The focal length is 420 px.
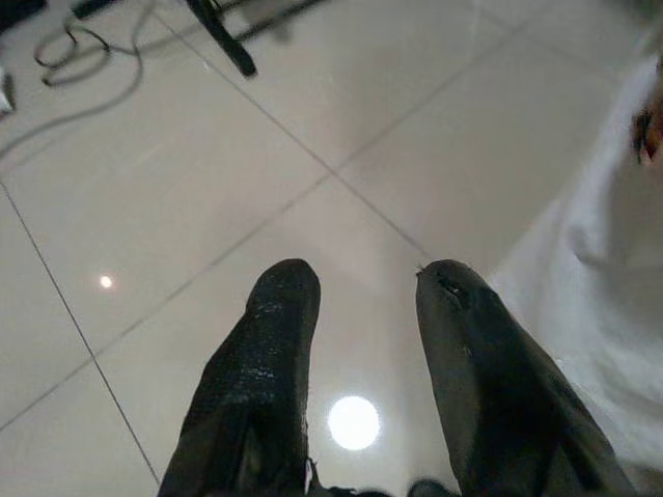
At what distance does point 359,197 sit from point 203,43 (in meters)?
0.58

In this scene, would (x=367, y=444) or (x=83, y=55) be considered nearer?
(x=367, y=444)

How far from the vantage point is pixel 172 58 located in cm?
100.3

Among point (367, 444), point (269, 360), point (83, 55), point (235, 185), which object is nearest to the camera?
point (269, 360)

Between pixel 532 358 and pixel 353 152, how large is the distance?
0.80 metres

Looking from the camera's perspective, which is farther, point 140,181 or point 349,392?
point 140,181

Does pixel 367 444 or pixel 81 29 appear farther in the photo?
pixel 81 29

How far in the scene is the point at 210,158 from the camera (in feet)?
2.82

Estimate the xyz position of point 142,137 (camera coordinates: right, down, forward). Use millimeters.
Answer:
(-409, -239, 907)

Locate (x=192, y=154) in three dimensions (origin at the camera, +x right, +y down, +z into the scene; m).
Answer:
(-0.289, -0.194, 0.871)

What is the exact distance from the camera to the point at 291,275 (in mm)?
90

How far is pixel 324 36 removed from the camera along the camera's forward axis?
0.98m

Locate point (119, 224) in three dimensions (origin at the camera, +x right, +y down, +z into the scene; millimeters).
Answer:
(-417, -46, 825)

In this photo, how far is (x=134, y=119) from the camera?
0.93 meters

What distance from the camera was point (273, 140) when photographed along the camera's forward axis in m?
0.86

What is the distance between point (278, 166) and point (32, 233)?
0.52 meters

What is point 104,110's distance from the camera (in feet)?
3.15

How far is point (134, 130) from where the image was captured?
3.014ft

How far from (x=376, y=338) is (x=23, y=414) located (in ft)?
1.96

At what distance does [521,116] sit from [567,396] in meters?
0.90

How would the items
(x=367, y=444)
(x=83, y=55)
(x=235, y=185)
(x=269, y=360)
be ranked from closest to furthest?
(x=269, y=360)
(x=367, y=444)
(x=235, y=185)
(x=83, y=55)

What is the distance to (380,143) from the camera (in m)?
0.85

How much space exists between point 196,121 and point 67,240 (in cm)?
35.3
